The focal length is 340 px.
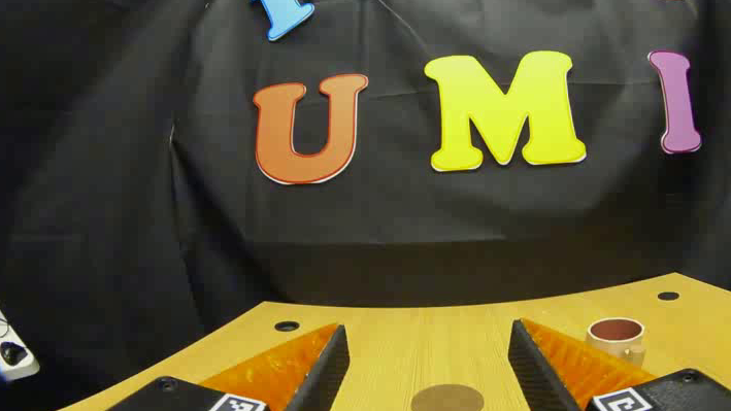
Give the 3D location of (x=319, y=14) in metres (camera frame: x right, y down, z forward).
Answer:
(-0.148, -0.561, 0.731)

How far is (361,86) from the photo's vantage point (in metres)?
0.701

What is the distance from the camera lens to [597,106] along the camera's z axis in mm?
583

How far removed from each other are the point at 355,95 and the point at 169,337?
2.693 ft

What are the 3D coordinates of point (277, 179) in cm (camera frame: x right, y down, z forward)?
(-20.3, -6.4, 73.7)

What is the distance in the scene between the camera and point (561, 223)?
60.9 centimetres

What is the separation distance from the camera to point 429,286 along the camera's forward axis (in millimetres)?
679

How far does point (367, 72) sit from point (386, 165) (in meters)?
0.253

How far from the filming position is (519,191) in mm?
628

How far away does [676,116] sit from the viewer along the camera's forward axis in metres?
0.482

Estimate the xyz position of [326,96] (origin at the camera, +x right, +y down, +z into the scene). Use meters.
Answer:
(-0.098, -0.282, 0.721)

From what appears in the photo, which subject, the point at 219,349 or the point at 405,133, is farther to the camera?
the point at 405,133

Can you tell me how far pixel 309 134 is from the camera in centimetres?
72.7

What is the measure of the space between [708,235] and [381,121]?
884 millimetres

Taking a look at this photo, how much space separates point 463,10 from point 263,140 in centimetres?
60.0

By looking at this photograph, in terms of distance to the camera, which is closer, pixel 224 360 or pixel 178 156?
pixel 224 360

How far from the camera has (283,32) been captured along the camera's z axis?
2.450 feet

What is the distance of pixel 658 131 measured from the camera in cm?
51.6

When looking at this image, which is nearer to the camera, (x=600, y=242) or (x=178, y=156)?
(x=600, y=242)

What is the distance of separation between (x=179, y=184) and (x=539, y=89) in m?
0.910

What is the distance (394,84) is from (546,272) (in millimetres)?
584
